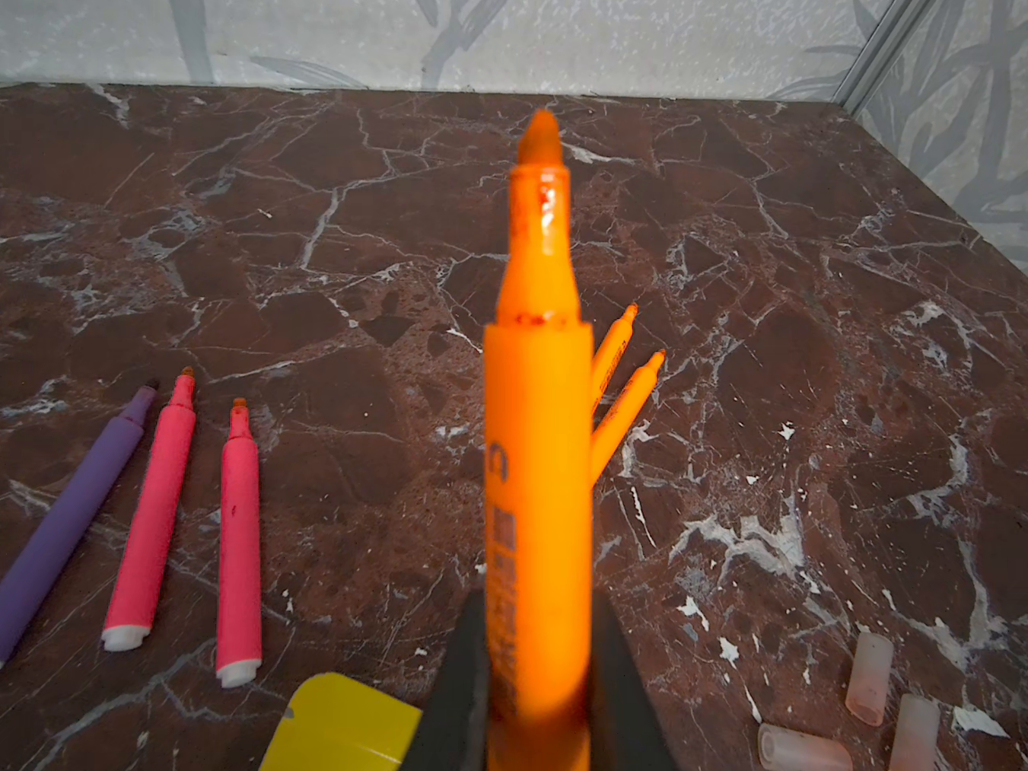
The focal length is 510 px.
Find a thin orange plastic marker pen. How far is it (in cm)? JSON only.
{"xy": [537, 339], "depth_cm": 6.4}
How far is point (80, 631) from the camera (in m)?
0.20
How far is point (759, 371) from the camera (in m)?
0.37
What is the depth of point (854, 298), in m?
0.45
